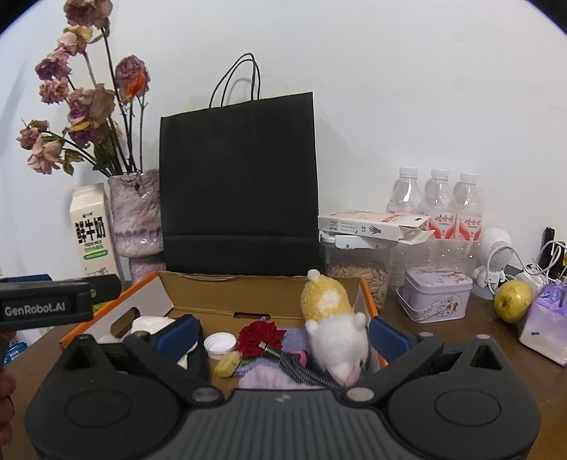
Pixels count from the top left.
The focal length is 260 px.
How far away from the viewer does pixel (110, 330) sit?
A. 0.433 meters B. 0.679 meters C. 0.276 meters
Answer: C
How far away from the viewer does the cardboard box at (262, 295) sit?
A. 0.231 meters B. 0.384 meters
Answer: B
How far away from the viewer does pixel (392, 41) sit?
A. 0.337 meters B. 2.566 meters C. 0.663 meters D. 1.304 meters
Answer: A
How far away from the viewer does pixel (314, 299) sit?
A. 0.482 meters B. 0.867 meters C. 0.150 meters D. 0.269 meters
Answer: D
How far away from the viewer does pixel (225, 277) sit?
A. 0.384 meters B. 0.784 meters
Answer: A
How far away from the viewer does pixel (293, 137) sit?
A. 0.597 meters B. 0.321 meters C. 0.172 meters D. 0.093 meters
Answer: B
